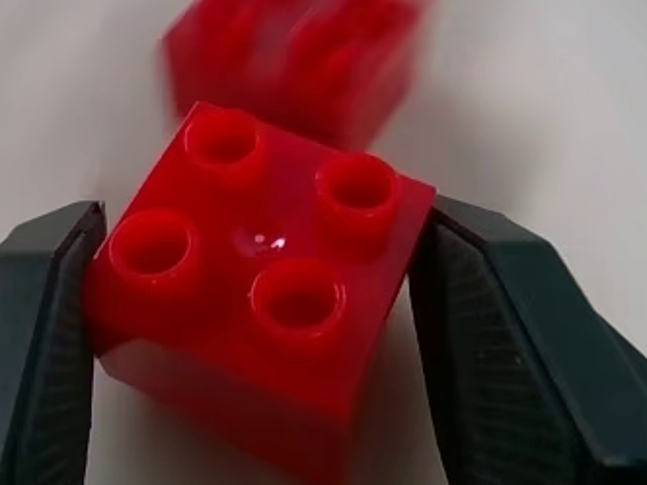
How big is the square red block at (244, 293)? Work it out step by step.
Real size ≈ 3.6 cm
Endpoints: (200, 424), (299, 136)
Size in the image = √((299 − 200)² + (424 − 136)²) = 305 px
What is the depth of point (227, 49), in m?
0.114
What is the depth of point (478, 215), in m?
0.088
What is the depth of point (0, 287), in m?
0.074
